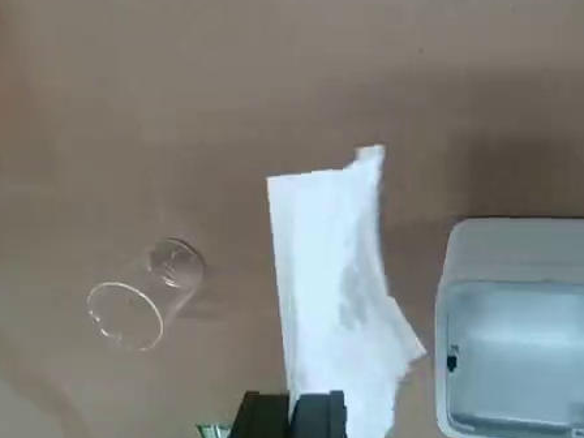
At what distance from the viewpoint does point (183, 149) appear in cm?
49.0

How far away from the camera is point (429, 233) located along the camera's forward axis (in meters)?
0.443

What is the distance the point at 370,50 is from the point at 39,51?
0.312 m

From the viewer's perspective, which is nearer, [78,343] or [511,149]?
[511,149]

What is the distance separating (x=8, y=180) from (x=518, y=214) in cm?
53.0

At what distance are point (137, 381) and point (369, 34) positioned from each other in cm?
51.7

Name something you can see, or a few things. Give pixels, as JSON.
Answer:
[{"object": "white tissue", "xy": [335, 283]}]

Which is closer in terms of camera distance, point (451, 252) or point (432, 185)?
point (451, 252)

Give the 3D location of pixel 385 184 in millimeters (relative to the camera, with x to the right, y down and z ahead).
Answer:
(81, -30, 438)

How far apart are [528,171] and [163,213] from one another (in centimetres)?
34.9

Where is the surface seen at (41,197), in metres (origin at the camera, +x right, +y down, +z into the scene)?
(-0.275, -0.023, 0.575)

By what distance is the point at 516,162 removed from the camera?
39.4cm

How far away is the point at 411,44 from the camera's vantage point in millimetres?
385

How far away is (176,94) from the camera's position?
46.7 cm

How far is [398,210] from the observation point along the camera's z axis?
444mm

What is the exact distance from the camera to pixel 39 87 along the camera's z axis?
1.683 ft

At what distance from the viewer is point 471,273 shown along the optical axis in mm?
332

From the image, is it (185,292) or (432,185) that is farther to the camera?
(185,292)
